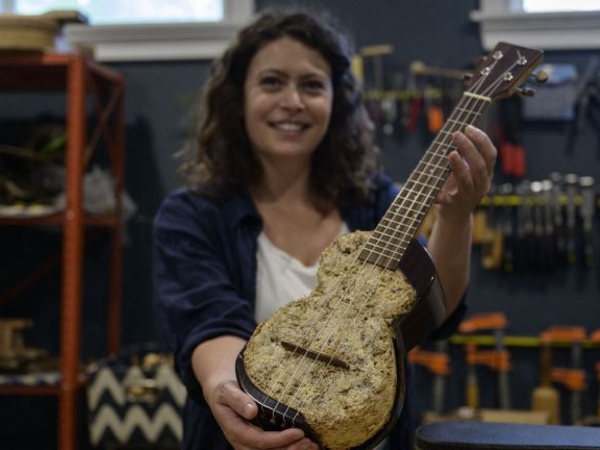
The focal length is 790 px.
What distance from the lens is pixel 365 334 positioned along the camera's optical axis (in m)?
1.02

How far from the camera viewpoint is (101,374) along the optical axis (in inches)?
113

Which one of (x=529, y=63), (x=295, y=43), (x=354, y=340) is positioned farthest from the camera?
(x=295, y=43)

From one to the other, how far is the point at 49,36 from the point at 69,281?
0.88m

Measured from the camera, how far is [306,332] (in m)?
1.05

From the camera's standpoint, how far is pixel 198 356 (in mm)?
1206

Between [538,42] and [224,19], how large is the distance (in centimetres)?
134

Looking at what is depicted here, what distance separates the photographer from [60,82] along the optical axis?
331cm

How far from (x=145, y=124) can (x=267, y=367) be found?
2.63 meters

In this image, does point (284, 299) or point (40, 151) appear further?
point (40, 151)

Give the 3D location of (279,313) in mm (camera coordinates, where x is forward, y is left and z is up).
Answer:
(1096, 28, -121)

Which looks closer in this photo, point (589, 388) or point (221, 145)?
point (221, 145)

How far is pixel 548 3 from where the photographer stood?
3.34 m

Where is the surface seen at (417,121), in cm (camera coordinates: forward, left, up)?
(334, -50, 44)

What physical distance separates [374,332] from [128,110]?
2.70 metres

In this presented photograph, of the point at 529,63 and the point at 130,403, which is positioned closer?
the point at 529,63

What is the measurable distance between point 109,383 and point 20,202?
30.7 inches

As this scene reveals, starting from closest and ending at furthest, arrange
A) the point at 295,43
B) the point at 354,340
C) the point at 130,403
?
the point at 354,340
the point at 295,43
the point at 130,403

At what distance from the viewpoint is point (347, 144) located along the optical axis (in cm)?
161

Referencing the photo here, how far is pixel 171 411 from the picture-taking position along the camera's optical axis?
2829mm

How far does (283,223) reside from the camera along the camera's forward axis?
1.50 metres

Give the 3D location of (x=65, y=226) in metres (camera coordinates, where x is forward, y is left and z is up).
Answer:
(2.89, 0.85, -0.01)

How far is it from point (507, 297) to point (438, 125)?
77cm
